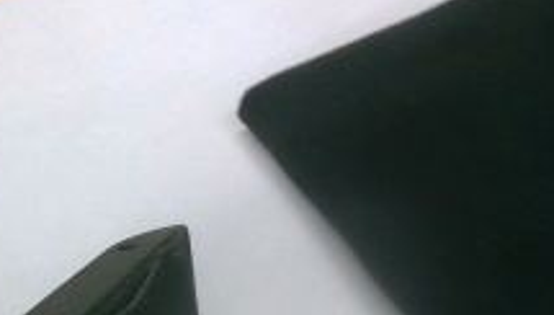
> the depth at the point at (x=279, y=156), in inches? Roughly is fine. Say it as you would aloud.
eight inches
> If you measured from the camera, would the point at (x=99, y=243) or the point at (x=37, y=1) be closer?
the point at (x=99, y=243)
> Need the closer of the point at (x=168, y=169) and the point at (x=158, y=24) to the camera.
the point at (x=168, y=169)
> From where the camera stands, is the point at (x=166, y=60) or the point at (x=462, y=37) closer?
the point at (x=462, y=37)
